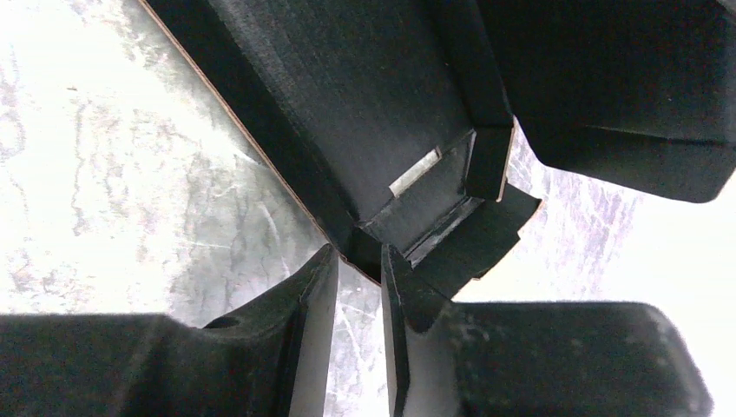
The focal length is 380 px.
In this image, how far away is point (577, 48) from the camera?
0.111 metres

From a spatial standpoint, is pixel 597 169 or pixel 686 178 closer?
pixel 686 178

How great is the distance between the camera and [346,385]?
188mm

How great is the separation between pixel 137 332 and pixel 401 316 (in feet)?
0.176

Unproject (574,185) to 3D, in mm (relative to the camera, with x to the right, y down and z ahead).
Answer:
(129, -14, 242)

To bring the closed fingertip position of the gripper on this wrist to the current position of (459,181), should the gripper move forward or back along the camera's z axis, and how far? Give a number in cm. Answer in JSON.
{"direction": "forward", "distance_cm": 3.3}

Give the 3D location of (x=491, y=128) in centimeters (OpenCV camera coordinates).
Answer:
(5.3, -3.6, 17.1)

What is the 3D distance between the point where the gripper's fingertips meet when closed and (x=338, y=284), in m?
0.023

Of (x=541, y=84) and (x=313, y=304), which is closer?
(x=313, y=304)

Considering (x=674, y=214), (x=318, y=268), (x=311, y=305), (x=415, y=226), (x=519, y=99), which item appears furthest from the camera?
(x=674, y=214)

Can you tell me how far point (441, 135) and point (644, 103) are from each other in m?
0.082

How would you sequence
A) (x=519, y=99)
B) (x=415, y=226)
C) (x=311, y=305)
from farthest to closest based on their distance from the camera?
1. (x=415, y=226)
2. (x=519, y=99)
3. (x=311, y=305)

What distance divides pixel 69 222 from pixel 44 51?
49 millimetres

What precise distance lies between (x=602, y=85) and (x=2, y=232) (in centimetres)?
17.9

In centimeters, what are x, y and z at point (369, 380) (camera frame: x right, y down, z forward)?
(-0.3, 9.1, 19.5)

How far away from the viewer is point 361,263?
15.9 cm

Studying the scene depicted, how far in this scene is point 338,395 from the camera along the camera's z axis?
0.616 ft

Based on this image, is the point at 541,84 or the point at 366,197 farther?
the point at 366,197

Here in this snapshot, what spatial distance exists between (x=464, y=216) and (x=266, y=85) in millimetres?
104

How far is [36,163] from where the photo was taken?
0.347 ft

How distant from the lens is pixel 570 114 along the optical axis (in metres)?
0.129

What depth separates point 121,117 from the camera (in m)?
0.113

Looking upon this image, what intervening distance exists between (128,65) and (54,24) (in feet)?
0.060

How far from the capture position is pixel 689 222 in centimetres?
35.4

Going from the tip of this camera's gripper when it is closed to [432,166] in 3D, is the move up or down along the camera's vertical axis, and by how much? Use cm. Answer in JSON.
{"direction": "up", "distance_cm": 3.7}

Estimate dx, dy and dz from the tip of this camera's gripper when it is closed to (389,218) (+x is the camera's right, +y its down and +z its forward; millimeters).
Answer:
(12, -13, 21)

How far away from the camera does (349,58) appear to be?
142 millimetres
